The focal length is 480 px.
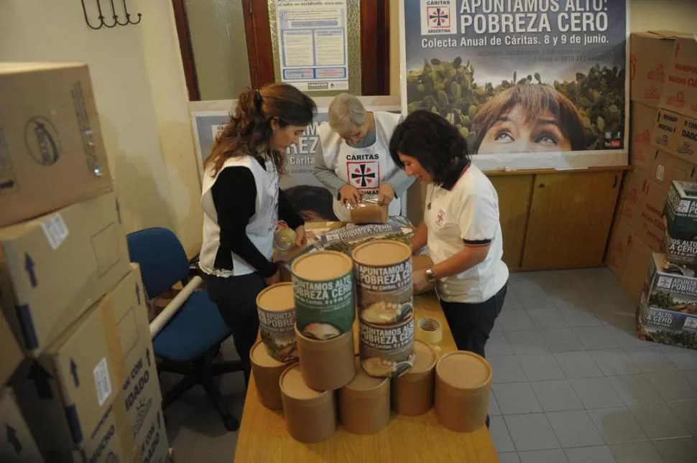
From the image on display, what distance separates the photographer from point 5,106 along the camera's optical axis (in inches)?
34.9

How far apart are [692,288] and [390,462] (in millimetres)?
2263

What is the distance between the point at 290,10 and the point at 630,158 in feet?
8.15

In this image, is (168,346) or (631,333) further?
(631,333)

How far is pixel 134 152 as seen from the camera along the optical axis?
9.41ft

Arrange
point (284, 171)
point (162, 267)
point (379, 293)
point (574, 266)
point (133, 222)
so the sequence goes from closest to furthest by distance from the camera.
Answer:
point (379, 293) < point (284, 171) < point (162, 267) < point (133, 222) < point (574, 266)

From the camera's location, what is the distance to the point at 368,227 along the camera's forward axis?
221 cm

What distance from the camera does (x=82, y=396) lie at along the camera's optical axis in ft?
3.39

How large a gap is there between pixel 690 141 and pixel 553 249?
110 centimetres

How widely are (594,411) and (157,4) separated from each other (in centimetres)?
334

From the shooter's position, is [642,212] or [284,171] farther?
[642,212]

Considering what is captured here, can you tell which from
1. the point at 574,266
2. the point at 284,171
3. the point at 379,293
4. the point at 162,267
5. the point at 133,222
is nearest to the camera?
the point at 379,293

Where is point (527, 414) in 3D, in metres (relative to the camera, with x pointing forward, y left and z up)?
(2.31, -0.86, -0.88)

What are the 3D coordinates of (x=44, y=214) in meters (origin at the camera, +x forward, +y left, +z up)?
(0.97, 0.61, 0.03)

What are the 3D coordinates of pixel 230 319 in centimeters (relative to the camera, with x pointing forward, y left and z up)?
(184, 45, -34)

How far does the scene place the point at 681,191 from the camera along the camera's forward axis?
2.50m

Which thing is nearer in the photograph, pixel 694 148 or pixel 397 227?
pixel 397 227

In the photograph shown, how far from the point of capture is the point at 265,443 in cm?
126

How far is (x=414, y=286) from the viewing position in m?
1.64

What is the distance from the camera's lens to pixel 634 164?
3.25m

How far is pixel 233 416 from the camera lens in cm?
232

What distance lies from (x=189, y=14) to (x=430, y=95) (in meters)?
1.65

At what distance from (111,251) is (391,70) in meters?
2.62
